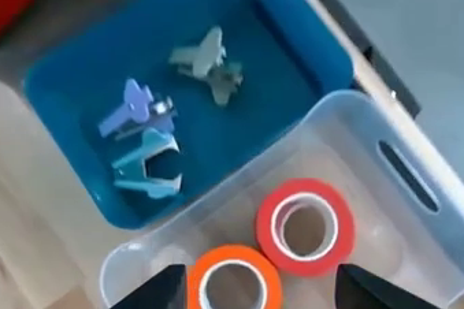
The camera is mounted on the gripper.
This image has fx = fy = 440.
### Scanning the photo from the right edge inward, does the orange roll at pixel x=232, y=294 show up earlier than the red roll at pixel x=303, y=227? Format: JSON
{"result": "no"}

### If the orange roll at pixel x=232, y=294 and the red roll at pixel x=303, y=227 were packed in a box in reverse order from how the photo shows them, which side would the orange roll at pixel x=232, y=294 be on, right or left? Format: JSON
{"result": "right"}

